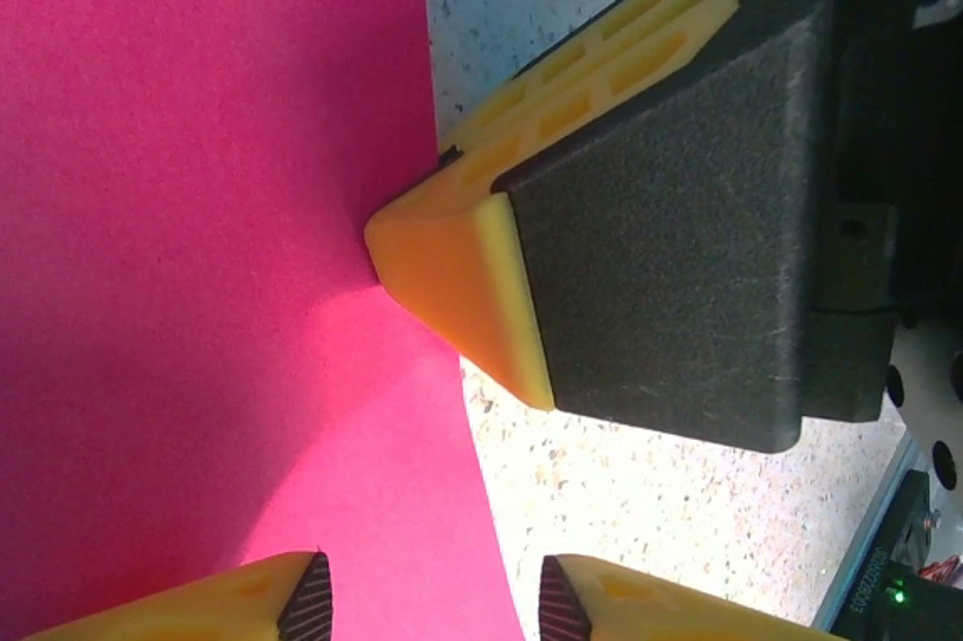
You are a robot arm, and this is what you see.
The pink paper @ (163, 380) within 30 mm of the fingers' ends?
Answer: nope
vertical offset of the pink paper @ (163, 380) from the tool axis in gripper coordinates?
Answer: up 24 mm
